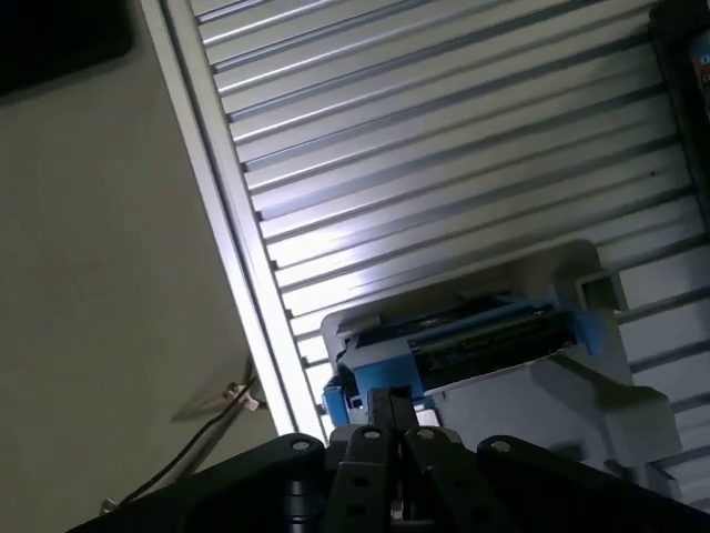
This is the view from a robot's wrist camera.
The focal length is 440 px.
<question>Estimate how far from the lens the spot near (477, 339) is.</question>
<answer>The spot near (477, 339) sits about 7.9 inches away.</answer>
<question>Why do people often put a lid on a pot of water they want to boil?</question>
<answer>A lid keeps the heat in, so the water boils sooner.</answer>
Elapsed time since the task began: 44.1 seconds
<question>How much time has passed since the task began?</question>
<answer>44.1 seconds have passed since the task began.</answer>
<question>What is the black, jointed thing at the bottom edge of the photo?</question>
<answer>It looks like the robot's gripper, or that of a hand-held tool.</answer>
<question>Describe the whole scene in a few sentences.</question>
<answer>A black gripper reaches in from the bottom over a grey holder containing a dark part with blue ends. The holder rests on a silvery surface with long parallel grooves. To the left is a plain, dull floor with a dark cable running across it.</answer>
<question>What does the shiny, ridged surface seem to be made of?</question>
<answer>It seems to be made of metal, probably aluminium.</answer>
